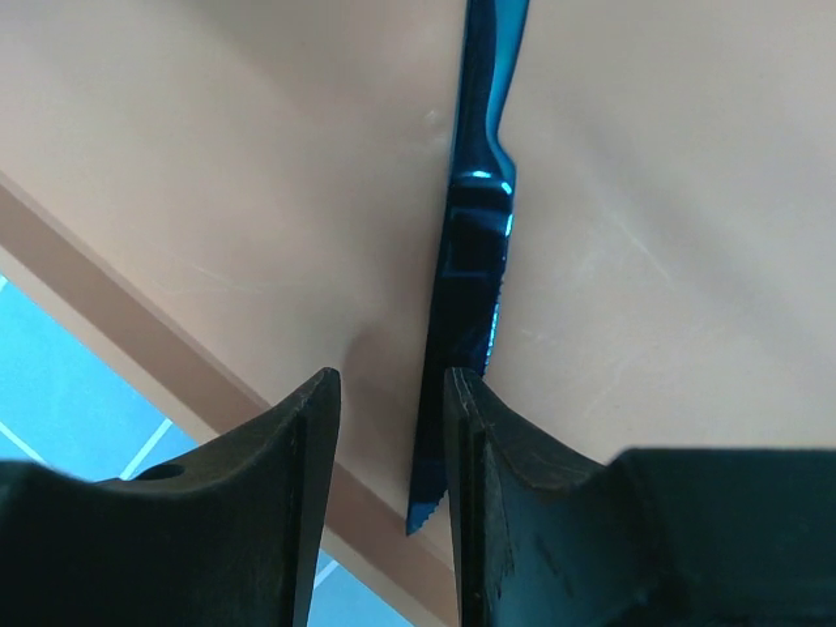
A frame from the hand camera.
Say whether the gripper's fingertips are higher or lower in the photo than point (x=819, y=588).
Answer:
The gripper's fingertips are higher in the photo.
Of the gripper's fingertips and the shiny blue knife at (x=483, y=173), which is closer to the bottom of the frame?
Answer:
The gripper's fingertips are closer to the bottom edge than the shiny blue knife at (x=483, y=173).
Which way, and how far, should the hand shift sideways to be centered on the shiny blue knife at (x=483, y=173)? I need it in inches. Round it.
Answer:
1 inch right.
